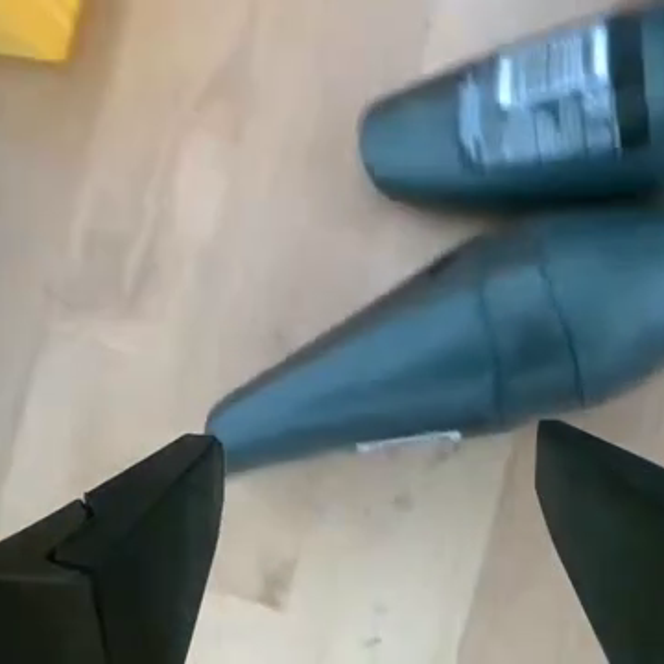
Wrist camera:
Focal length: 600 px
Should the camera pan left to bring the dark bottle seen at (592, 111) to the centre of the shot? no
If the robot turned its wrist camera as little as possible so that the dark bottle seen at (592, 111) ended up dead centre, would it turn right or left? right
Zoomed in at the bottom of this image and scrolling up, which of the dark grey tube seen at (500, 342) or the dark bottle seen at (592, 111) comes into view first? the dark grey tube
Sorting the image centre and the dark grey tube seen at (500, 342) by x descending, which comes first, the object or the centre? the object
